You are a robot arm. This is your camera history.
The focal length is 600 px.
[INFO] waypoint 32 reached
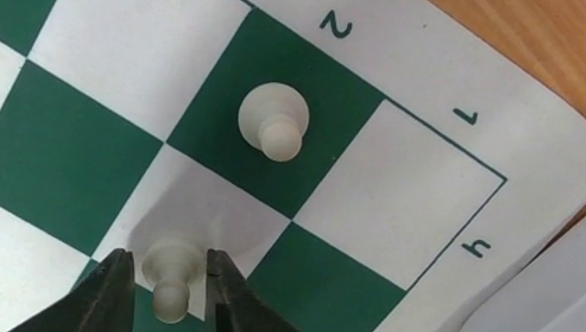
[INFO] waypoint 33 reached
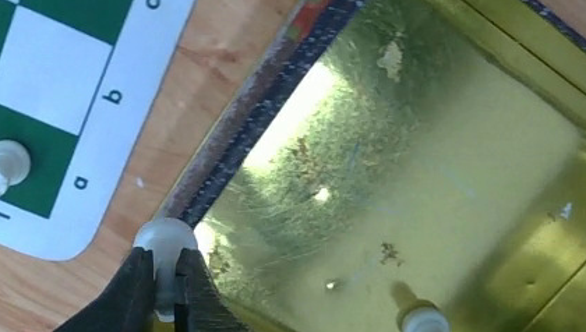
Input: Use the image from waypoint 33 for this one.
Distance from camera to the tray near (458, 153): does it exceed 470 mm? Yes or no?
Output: No
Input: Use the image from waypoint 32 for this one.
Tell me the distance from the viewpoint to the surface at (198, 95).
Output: 137 mm
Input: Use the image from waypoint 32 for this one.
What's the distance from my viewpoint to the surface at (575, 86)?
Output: 150 mm
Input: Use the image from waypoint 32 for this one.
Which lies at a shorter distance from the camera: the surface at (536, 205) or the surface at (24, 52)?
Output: The surface at (24, 52)
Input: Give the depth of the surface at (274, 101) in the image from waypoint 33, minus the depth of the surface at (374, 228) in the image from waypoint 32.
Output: 29 mm
